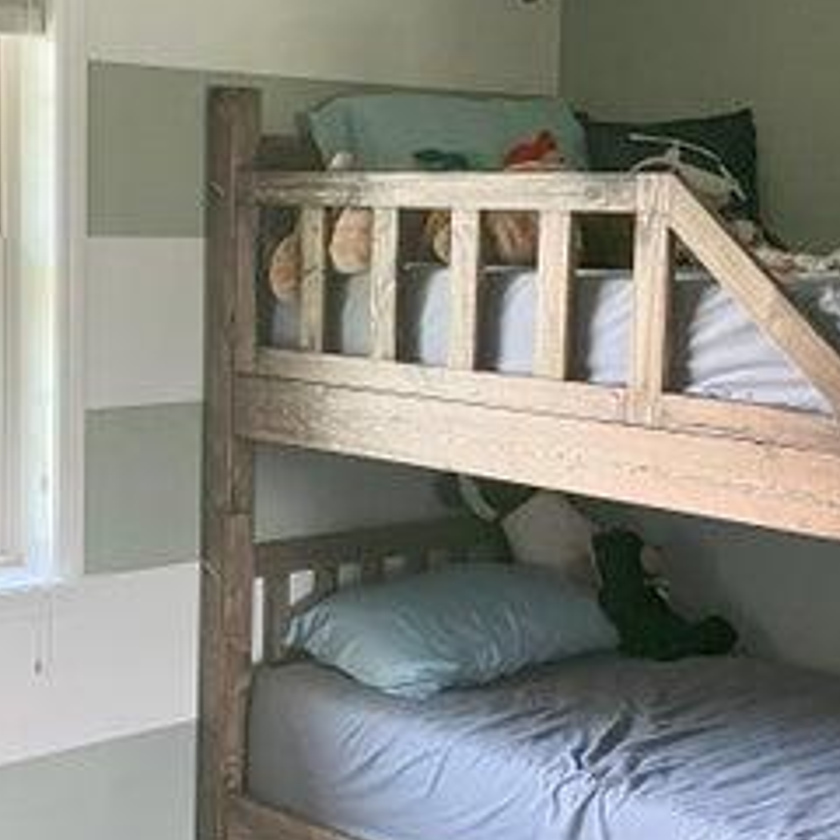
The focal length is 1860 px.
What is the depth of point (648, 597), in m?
3.94
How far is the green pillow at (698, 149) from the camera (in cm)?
395.1
